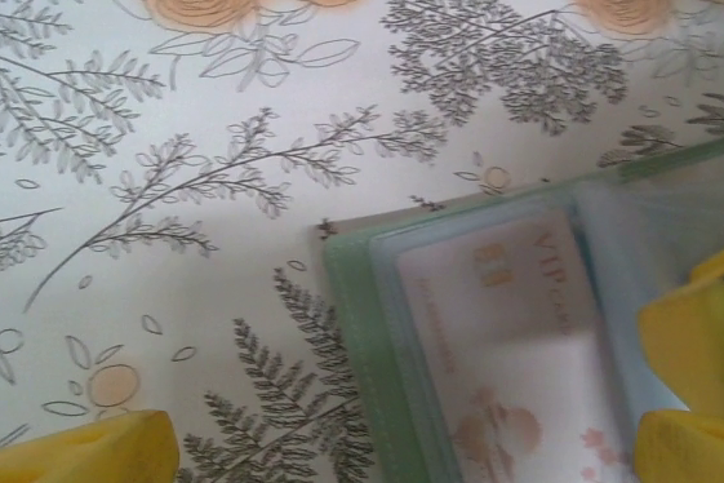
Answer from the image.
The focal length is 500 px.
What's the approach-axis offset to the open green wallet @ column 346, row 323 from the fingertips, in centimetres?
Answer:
4.4 cm.
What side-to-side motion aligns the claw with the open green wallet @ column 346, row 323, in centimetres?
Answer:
Left: 2.1 cm.
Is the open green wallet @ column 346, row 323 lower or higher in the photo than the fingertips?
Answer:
Higher.
